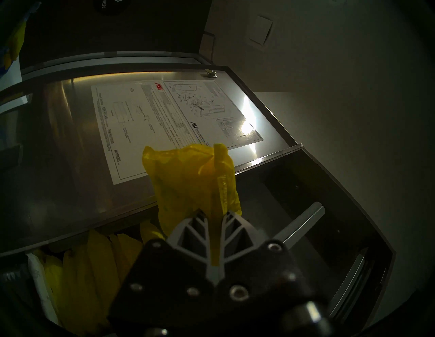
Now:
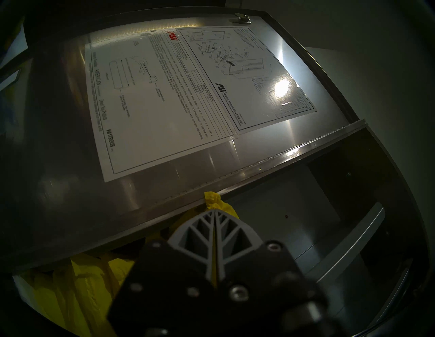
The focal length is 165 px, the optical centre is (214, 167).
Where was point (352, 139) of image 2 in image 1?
[294, 159]
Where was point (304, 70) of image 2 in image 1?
[256, 112]
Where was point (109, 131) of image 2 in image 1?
[116, 151]
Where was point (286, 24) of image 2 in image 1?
[251, 70]
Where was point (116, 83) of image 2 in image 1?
[119, 119]
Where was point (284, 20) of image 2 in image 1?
[249, 67]
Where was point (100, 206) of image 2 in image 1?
[110, 201]
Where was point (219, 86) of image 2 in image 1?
[193, 123]
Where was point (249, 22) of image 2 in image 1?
[215, 76]
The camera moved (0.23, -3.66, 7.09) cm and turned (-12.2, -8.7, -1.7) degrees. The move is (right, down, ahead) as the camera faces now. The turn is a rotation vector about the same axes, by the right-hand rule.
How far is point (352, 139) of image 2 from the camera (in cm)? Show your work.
Match in image 1: (294, 159)
Lens distortion: too large to triangulate
Depth by eye ≈ 23.4 cm
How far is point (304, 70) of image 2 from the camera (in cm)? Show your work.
Match in image 1: (256, 112)
Lens distortion: too large to triangulate
Depth by eye ≈ 25.5 cm
